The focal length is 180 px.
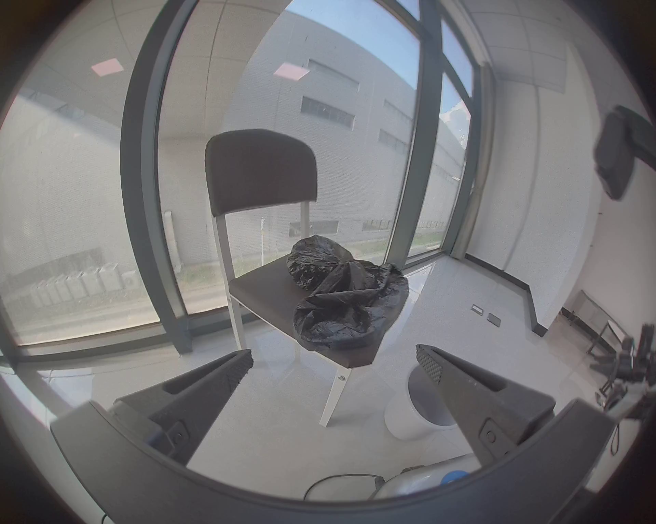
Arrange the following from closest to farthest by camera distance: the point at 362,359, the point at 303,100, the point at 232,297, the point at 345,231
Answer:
the point at 362,359 → the point at 232,297 → the point at 303,100 → the point at 345,231

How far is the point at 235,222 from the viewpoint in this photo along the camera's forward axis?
2.146 ft

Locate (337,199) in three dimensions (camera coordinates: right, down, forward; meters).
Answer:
(0.051, -0.346, 0.928)

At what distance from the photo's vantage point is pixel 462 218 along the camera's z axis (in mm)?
2050

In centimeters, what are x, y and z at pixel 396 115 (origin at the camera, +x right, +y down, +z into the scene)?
(43.9, -95.4, 89.0)

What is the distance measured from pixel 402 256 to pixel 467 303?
2.315ft

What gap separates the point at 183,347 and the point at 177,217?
51.3 centimetres

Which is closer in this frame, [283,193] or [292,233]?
[283,193]

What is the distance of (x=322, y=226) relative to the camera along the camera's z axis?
0.945m

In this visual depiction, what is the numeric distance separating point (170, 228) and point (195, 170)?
232mm

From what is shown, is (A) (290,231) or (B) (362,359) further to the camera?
(A) (290,231)

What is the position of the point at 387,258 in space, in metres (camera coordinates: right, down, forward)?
(0.501, -0.036, 1.458)

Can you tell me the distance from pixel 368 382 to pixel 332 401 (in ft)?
1.143

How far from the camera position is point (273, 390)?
0.542 metres

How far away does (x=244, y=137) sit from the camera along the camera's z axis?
0.328 metres

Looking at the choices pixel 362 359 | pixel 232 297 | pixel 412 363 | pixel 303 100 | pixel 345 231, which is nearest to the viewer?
pixel 362 359

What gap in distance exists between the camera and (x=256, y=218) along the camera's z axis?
0.701m

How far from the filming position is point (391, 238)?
1381mm

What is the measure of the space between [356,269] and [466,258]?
284.9 cm

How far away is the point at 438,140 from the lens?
127.6 cm

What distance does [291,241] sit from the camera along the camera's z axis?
0.855m

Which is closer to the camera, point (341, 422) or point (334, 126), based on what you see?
point (341, 422)

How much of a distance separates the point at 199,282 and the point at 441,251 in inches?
105.60
